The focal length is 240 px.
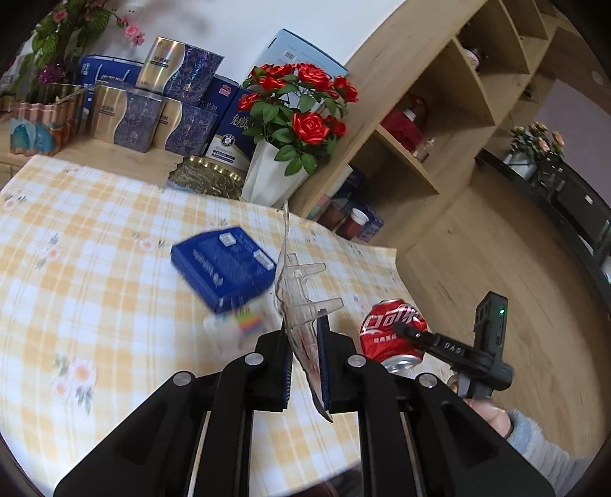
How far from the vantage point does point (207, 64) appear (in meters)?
0.422

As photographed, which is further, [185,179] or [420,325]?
[185,179]

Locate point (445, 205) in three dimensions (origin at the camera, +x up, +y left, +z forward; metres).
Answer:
(0.188, -0.552, 0.781)

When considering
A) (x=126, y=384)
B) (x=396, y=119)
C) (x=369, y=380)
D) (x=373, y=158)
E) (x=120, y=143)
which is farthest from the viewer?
(x=373, y=158)

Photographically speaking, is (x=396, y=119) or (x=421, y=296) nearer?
(x=396, y=119)

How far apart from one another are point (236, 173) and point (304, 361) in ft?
2.305

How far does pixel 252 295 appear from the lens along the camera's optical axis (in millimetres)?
337

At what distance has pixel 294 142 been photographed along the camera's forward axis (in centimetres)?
46.9

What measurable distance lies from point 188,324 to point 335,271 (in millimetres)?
401

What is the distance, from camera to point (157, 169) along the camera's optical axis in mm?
497

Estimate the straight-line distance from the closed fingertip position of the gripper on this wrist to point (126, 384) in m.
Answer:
0.223

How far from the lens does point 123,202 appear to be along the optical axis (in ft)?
1.083

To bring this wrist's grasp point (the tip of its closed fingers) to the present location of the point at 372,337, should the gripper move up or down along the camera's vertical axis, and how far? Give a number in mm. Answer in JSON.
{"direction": "down", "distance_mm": 83}

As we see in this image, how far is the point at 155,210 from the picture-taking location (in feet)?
1.217

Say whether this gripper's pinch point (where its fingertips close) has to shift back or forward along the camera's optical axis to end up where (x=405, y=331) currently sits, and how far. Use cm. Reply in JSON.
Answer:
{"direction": "forward", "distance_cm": 14.5}

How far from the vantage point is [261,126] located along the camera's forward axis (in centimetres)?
49.7

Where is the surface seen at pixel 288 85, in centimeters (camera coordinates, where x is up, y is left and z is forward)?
(34.8, 3.1, 39.6)

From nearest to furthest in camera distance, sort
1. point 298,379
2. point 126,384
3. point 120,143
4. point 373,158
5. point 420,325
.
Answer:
1. point 126,384
2. point 420,325
3. point 298,379
4. point 120,143
5. point 373,158

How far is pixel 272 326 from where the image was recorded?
1.062ft

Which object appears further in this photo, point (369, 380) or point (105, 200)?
point (105, 200)

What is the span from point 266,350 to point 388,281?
0.744 metres

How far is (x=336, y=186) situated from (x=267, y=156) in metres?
0.225

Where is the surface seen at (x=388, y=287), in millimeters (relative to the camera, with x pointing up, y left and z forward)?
(-107, -275, 727)

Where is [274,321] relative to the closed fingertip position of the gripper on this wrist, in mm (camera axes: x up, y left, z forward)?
(-63, 42, 203)

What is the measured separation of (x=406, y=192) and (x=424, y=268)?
1.012ft

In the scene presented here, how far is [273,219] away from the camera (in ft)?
1.947

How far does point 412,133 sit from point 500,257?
1.792 feet
